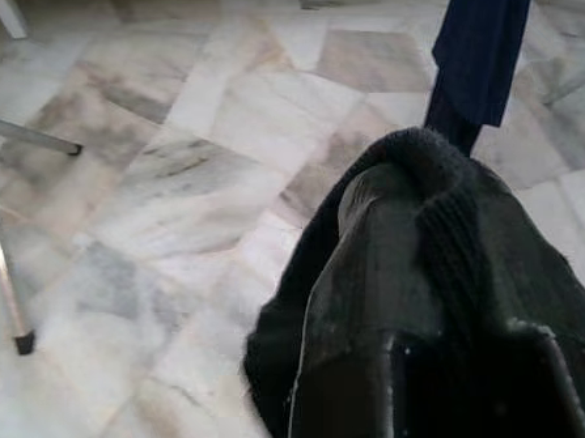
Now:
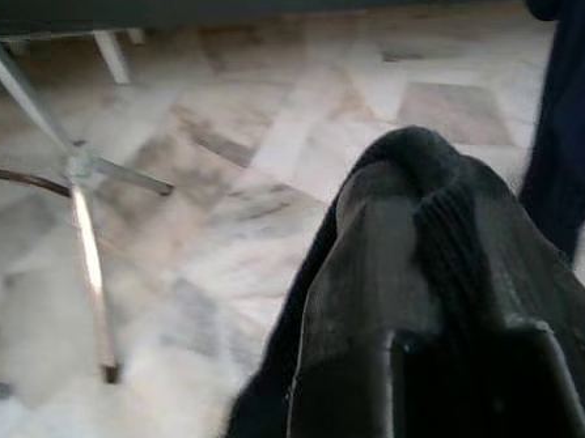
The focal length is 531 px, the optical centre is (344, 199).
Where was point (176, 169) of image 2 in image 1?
[84, 128]
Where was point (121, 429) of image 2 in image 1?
[38, 399]
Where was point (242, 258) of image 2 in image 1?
[160, 216]
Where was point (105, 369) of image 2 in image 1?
[16, 340]
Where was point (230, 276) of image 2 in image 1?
[149, 236]
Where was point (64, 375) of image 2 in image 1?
out of view
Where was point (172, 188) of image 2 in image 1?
[80, 148]
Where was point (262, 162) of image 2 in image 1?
[178, 118]
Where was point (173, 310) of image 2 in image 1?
[88, 274]
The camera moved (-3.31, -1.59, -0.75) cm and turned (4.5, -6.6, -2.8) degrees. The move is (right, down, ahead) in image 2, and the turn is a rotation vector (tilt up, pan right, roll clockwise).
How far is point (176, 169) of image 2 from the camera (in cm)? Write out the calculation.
In image 1: (84, 128)
Lens distortion: small
Corrected for the turn = (84, 128) rotated by (-4.5, 6.6, 2.8) degrees = (160, 162)
Shift in x = 160 - 176 = -16 px
Pixels from centre = 160 - 344 = -184 px
Depth = (focal length · move right - pixels from centre · move ahead) / shift = (531 · (-3.31) - (-184) · (-0.75)) / (-16) = (-1757.61 - 138) / (-16) = -1895.61 / (-16) = 118.5 cm
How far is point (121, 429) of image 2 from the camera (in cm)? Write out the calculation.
In image 1: (38, 399)
Lens distortion: small
Corrected for the turn = (38, 399) rotated by (-4.5, 6.6, 2.8) degrees = (97, 421)
Shift in x = 97 - 121 = -24 px
Pixels from centre = 97 - 344 = -247 px
Depth = (focal length · move right - pixels from centre · move ahead) / shift = (531 · (-3.31) - (-247) · (-0.75)) / (-24) = (-1757.61 - 185.25) / (-24) = -1942.86 / (-24) = 81.0 cm
